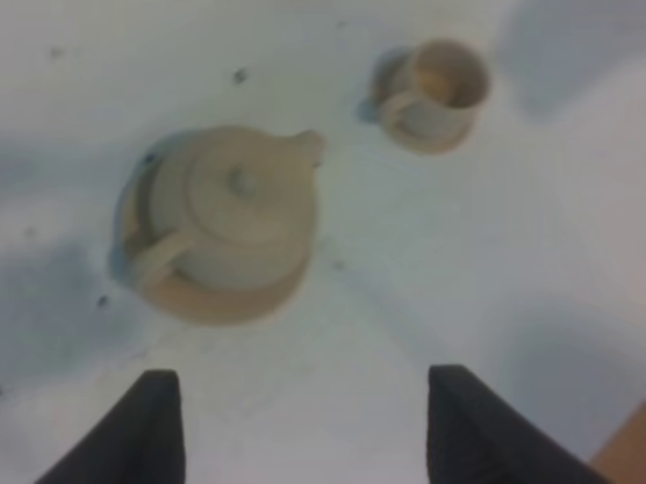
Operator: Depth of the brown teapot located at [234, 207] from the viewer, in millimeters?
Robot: Approx. 364 millimeters.
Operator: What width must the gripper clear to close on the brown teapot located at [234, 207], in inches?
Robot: Approx. 3.7 inches.
